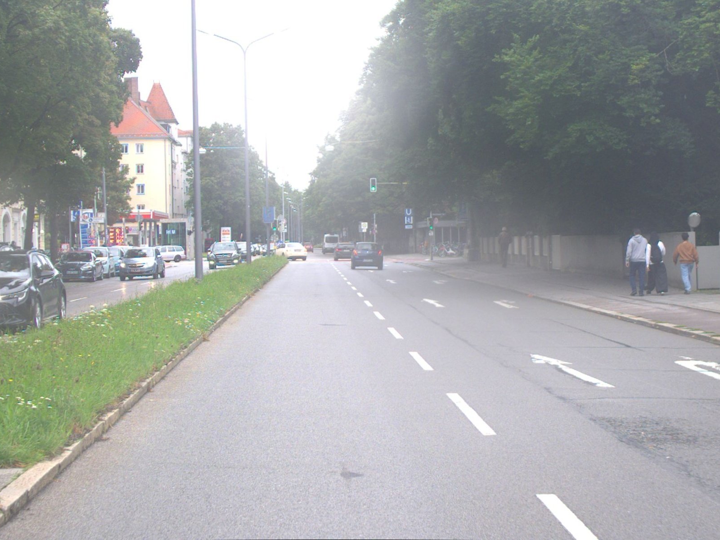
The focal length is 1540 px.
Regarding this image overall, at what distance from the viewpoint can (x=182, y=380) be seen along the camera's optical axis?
55.3 feet

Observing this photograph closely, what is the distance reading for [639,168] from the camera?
54.1 metres

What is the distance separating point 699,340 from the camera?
81.2 feet

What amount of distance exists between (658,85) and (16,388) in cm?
3688

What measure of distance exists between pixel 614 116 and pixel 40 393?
32.7m

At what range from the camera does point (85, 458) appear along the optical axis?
34.0 feet

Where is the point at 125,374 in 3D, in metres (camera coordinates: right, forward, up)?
(-2.10, 13.80, -0.93)

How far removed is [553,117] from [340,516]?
3423 cm

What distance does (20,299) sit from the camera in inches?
1034

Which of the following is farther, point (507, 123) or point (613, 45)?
point (507, 123)

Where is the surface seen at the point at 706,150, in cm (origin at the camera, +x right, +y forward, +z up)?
(933, 4174, 321)

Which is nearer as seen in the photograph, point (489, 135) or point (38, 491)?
point (38, 491)

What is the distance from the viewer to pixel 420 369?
18573 mm

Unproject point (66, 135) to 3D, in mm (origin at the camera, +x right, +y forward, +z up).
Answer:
(-11941, 62570, 5452)

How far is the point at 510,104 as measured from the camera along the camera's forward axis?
51817mm

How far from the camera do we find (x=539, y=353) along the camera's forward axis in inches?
842

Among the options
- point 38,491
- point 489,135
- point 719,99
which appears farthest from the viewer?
point 489,135

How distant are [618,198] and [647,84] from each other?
660 inches

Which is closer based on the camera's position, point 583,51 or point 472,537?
point 472,537

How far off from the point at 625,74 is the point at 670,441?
30357 mm

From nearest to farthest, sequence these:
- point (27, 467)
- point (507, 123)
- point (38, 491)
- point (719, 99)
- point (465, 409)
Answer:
point (38, 491)
point (27, 467)
point (465, 409)
point (719, 99)
point (507, 123)

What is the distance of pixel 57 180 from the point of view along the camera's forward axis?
6732 centimetres

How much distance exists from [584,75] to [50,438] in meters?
33.1
